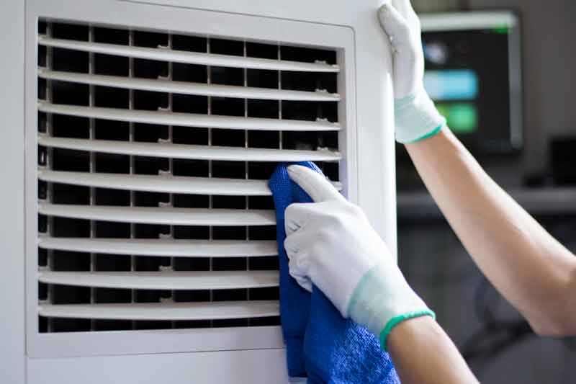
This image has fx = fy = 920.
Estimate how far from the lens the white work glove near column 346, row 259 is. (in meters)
It's 0.976 m away.
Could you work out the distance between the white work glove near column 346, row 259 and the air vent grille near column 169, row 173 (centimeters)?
That's roughly 20.7 cm.
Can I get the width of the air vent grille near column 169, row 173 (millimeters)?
It measures about 338 mm.
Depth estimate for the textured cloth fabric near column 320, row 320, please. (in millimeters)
Around 929 mm.
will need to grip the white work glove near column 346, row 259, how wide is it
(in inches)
Looks like 3.7 in.
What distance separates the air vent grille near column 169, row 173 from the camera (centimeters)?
The depth is 94.5 cm.
